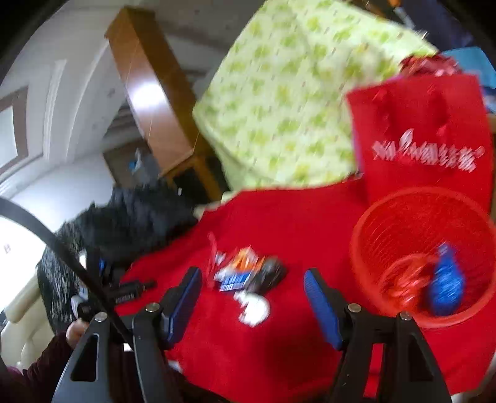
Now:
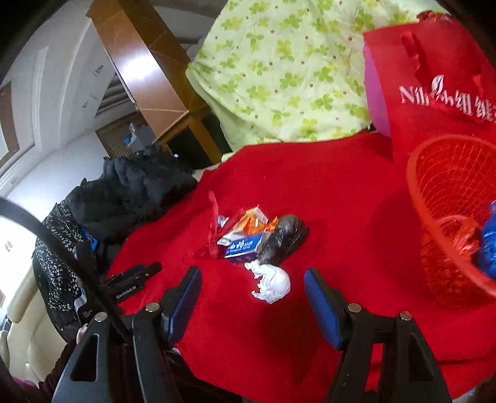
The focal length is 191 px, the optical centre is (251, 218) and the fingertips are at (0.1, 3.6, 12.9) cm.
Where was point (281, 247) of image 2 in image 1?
[264, 282]
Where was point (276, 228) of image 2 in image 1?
[261, 267]
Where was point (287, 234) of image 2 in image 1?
[269, 272]
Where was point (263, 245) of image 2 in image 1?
[250, 280]
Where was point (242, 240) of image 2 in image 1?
[234, 275]
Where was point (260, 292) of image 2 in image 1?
[246, 316]
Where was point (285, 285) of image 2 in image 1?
[265, 312]
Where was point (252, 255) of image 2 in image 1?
[241, 288]
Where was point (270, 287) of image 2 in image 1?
[254, 313]
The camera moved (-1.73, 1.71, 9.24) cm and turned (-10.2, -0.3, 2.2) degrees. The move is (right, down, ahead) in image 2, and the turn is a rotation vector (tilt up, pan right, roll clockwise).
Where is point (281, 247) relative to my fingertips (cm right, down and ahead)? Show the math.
Match in image 1: (264, 282)
Lens distortion: small
With the camera's turn undone = (264, 282) rotated by (10.2, 0.3, -2.2) degrees = (266, 245)
Shift in x = 266 − 281 = -15 px
Pixels from centre = 266 − 251 = 15 px
Depth = (focal length × move right − pixels from centre × move ahead) ÷ shift = (191 × (-1.73) − 15 × 9.24) ÷ (-15) = (-330.43 − 138.6) ÷ (-15) = -469.03 ÷ (-15) = 31.3 cm
Right of the camera ≈ 5.1 cm
Down from the camera ≈ 4.8 cm
Offset = (right, down, depth) − fingertips = (5.1, 4.8, 31.3) − (0.1, 3.6, 12.9) = (5.0, 1.2, 18.4) cm
Would the fingertips close on that exact spot? no
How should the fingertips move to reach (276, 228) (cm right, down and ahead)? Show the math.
Match in image 1: (261, 267)
Lens distortion: small
With the camera's turn undone = (261, 267) rotated by (10.2, 0.3, -2.2) degrees = (263, 232)
Shift in x = 263 − 276 = -13 px
Pixels from centre = 263 − 251 = 12 px
Depth = (focal length × move right − pixels from centre × move ahead) ÷ shift = (191 × (-1.73) − 12 × 9.24) ÷ (-13) = (-330.43 − 110.88) ÷ (-13) = -441.31 ÷ (-13) = 33.9 cm
Right of the camera = (x − centre x) × depth ÷ focal length = (276 − 251) × 33.9 ÷ 191 = 4.4 cm
Down from the camera = (y − centre y) × depth ÷ focal length = (228 − 218) × 33.9 ÷ 191 = 1.8 cm
Offset = (right, down, depth) − fingertips = (4.4, 1.8, 33.9) − (0.1, 3.6, 12.9) = (4.3, -1.8, 21.0) cm
Would the fingertips close on that exact spot? no
